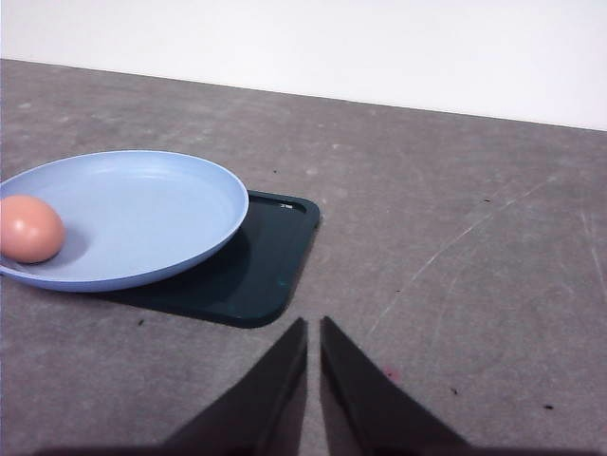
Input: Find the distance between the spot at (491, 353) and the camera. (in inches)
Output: 10.9 inches
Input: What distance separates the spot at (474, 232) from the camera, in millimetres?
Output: 397 millimetres
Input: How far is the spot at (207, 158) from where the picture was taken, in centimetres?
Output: 48.9 centimetres
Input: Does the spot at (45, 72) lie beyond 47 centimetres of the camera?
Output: yes
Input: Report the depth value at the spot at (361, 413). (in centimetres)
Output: 7.4 centimetres
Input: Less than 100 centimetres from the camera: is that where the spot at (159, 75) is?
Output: yes
